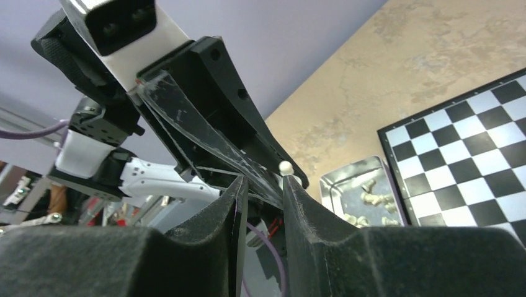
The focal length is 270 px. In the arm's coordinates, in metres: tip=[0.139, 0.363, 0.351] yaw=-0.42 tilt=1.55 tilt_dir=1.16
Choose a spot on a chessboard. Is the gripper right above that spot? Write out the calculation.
Chessboard: pixel (455, 146)
Spot straight below the gripper: (417, 279)
Gap right in the image ~ 0.107 m
Gap up in the image ~ 0.167 m
Image right, in the arm's axes = (cos(yaw), sin(yaw)) = (cos(-0.42), sin(-0.42)) = (0.913, -0.408)
Image up, in the arm's axes = (-sin(yaw), cos(yaw)) = (0.408, 0.913)
Move = gap right * image right + gap up * image up = 0.107 * (0.913, -0.408) + 0.167 * (0.408, 0.913) = (0.166, 0.109) m
Goal = tip + move = (0.139, 0.363) + (0.166, 0.109) = (0.305, 0.472) m
Length of the move = sqrt(0.166**2 + 0.109**2) = 0.199 m
Lined up (within 0.02 m)? 0.199 >= 0.02, so no
